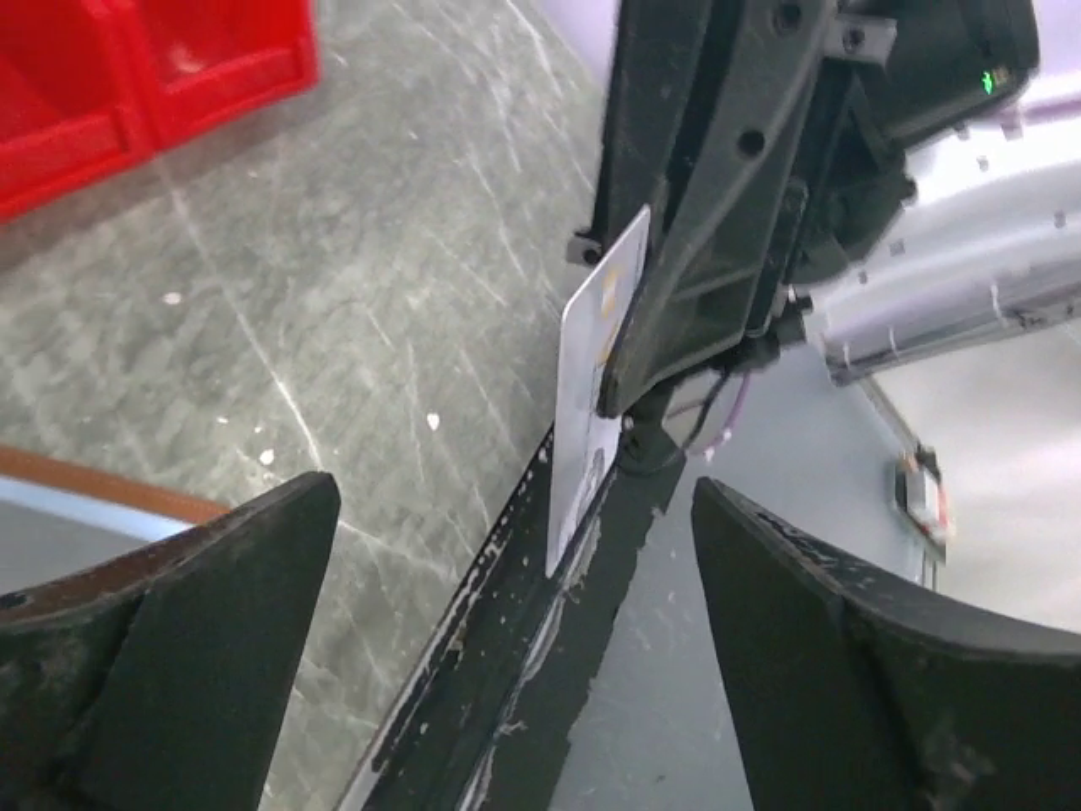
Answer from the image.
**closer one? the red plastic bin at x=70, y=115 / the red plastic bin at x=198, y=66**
The red plastic bin at x=70, y=115.

